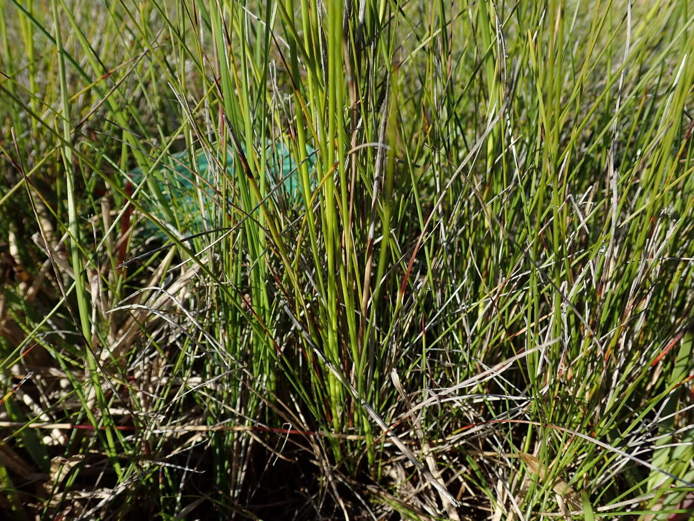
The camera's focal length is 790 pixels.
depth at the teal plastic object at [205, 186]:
31 in.
